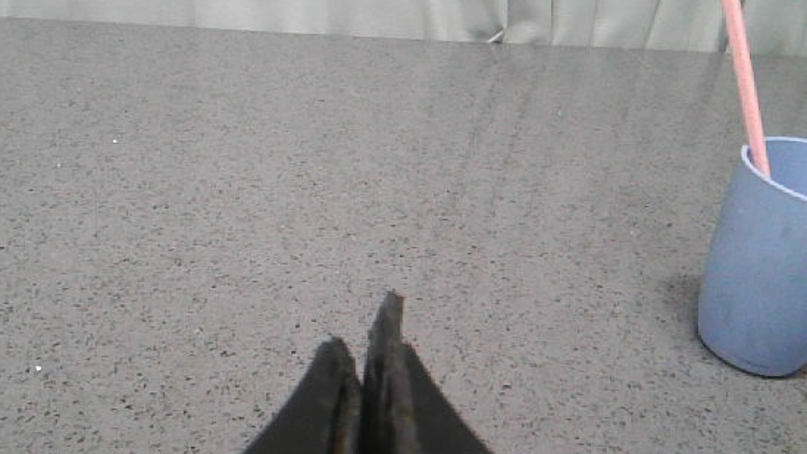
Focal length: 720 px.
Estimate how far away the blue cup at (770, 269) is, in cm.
36.2
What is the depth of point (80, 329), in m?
0.35
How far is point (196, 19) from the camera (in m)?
0.76
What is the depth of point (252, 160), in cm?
51.9
